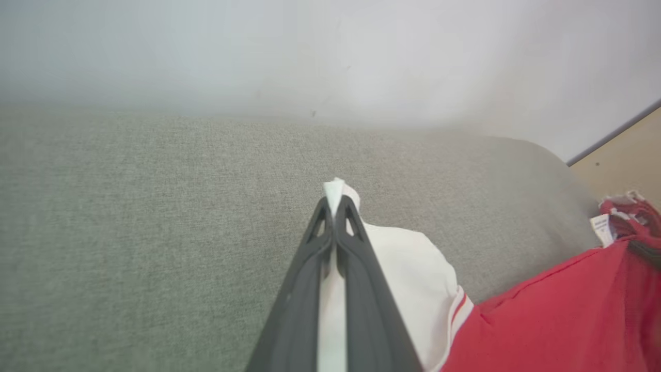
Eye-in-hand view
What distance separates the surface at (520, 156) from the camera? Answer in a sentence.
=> From the viewpoint of this photo, the surface at (520, 156) is 351 mm away.
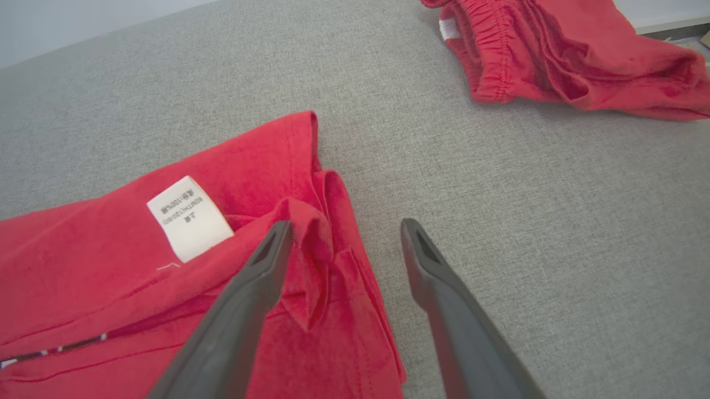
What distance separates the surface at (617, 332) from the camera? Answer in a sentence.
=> From the viewpoint of this photo, the surface at (617, 332) is 131 mm away.
